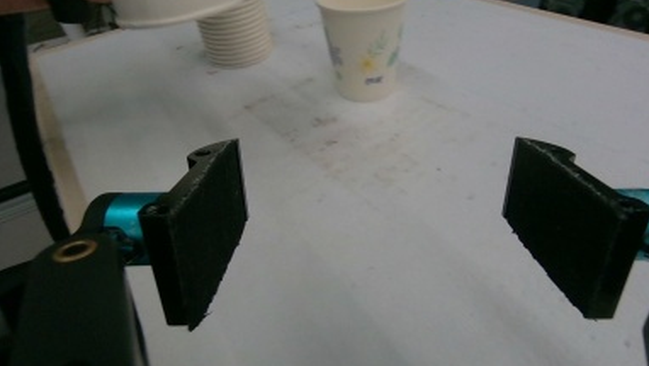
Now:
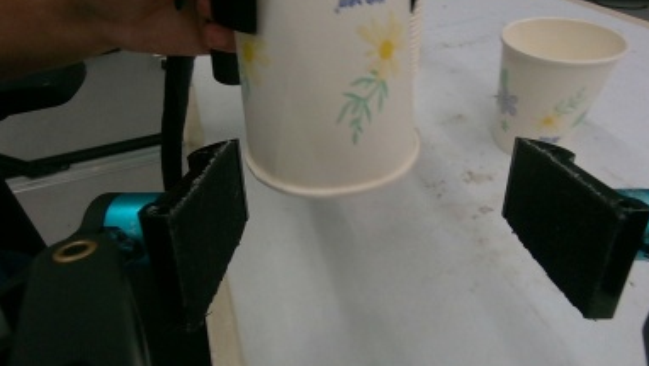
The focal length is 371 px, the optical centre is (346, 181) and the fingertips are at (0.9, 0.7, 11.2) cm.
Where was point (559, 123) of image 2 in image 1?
[376, 64]
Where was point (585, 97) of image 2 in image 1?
[387, 38]
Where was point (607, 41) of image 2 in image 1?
out of view
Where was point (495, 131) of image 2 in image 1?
[336, 84]
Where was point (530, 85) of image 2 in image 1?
[346, 36]
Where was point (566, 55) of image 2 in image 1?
[365, 5]
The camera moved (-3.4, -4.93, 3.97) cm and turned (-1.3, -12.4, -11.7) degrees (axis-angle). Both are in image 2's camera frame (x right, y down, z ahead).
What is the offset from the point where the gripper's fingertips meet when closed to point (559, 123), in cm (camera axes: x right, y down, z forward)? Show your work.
Same point in image 1: (376, 64)
Lens distortion: small
Corrected for the turn = (376, 64) rotated by (1.3, 12.4, 11.7) degrees = (486, 66)
Parallax in x = 486 − 559 = -73 px
Pixels from centre = 486 − 346 = 140 px
Depth = (focal length × move right − pixels from centre × move ahead) / parallax = (371 × (-3.4) − 140 × 3.97) / (-73) = (-1261.4 − 555.8) / (-73) = -1817.2 / (-73) = 24.9 cm
Right of the camera ≈ 14.5 cm
Down from the camera ≈ -3.9 cm
Offset = (right, down, depth) − fingertips = (14.5, -3.9, 24.9) − (0.9, 0.7, 11.2) = (13.6, -4.6, 13.7) cm
Is that point where the fingertips would close? no
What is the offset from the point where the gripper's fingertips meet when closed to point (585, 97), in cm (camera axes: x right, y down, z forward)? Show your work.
Same point in image 1: (387, 38)
Lens distortion: small
Corrected for the turn = (387, 38) rotated by (1.3, 12.4, 11.7) degrees = (504, 40)
Parallax in x = 504 − 585 = -81 px
Pixels from centre = 504 − 346 = 158 px
Depth = (focal length × move right − pixels from centre × move ahead) / parallax = (371 × (-3.4) − 158 × 3.97) / (-81) = (-1261.4 − 627.26) / (-81) = -1888.66 / (-81) = 23.3 cm
Right of the camera ≈ 15.2 cm
Down from the camera ≈ -5.3 cm
Offset = (right, down, depth) − fingertips = (15.2, -5.3, 23.3) − (0.9, 0.7, 11.2) = (14.3, -6.0, 12.1) cm
Is that point where the fingertips would close? no
